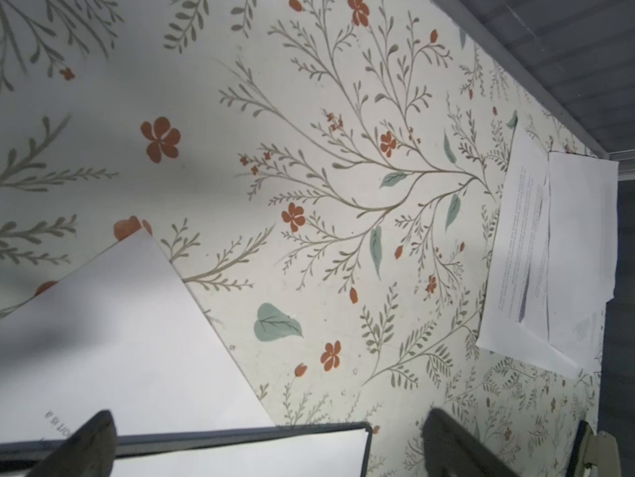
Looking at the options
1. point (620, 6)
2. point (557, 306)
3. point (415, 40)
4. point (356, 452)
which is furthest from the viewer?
point (557, 306)

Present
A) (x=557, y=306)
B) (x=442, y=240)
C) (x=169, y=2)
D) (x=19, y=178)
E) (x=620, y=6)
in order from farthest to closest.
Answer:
(x=557, y=306) > (x=620, y=6) > (x=442, y=240) > (x=169, y=2) > (x=19, y=178)

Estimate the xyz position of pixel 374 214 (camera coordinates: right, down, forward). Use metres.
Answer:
(0.035, -0.014, 0.211)

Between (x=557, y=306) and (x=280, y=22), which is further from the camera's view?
(x=557, y=306)

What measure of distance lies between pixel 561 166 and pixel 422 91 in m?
0.28

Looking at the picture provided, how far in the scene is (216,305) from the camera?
0.454ft

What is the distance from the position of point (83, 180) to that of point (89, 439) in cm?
8.1

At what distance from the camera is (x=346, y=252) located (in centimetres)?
19.4

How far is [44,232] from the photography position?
96 mm

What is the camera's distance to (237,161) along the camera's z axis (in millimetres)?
146

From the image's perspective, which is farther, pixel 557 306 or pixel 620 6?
pixel 557 306

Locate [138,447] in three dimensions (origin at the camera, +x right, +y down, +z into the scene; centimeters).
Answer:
(-7.3, 8.0, 11.4)

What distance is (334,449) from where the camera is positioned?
0.19 metres

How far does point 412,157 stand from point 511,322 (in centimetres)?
21.4

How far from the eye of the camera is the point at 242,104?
14.7 centimetres

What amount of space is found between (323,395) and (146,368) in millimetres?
105

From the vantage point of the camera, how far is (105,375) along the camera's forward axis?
0.11 meters

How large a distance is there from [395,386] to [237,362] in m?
0.13

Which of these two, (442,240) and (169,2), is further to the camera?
(442,240)

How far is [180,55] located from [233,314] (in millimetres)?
110

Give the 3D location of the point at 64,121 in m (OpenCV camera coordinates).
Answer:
(-0.091, -0.039, 0.100)

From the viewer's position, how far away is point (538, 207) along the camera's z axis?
385 millimetres

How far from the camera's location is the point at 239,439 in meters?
0.14
